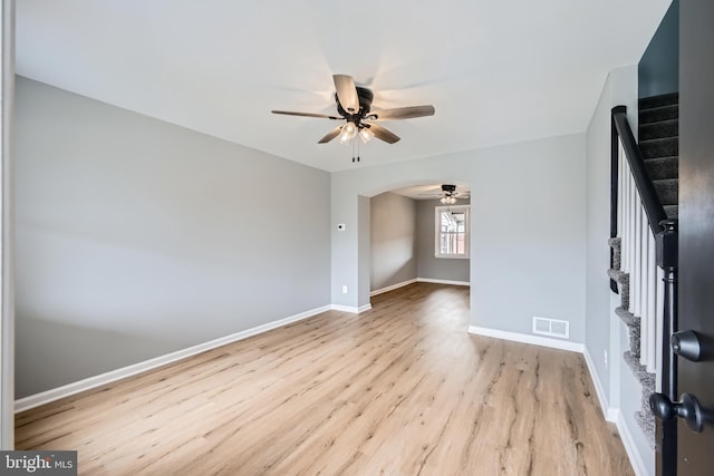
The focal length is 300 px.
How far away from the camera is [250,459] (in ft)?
5.80

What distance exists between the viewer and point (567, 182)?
343 centimetres

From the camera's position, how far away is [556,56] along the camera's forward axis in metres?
1.99

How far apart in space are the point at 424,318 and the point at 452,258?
11.9 feet

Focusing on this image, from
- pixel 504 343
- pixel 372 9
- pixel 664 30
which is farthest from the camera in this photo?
pixel 504 343

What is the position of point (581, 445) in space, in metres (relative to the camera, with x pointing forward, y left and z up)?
(1.87, -1.42, -1.31)

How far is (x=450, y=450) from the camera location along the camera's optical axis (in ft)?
6.02

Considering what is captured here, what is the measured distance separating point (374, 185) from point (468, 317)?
2661 mm

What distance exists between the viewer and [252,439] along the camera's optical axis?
6.37ft

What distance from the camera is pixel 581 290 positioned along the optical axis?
10.9ft

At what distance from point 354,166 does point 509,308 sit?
314 centimetres

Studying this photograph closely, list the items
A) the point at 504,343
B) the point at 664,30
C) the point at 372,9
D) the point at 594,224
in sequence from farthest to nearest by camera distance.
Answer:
the point at 504,343 > the point at 594,224 > the point at 664,30 > the point at 372,9

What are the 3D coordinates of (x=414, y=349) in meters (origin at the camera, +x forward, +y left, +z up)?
(3.50, -0.68, -1.32)

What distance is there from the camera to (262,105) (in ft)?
8.87

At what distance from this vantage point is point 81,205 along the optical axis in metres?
2.51

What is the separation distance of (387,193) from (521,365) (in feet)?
16.1

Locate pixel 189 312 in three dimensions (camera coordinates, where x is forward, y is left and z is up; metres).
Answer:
(3.26, 1.85, -0.82)

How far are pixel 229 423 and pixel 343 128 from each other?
96.9 inches

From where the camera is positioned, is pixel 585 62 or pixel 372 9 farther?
pixel 585 62

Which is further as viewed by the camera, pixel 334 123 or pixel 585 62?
pixel 334 123

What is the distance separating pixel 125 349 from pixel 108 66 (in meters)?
2.39

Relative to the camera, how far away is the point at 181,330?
3.19 meters

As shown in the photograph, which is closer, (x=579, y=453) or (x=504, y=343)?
(x=579, y=453)
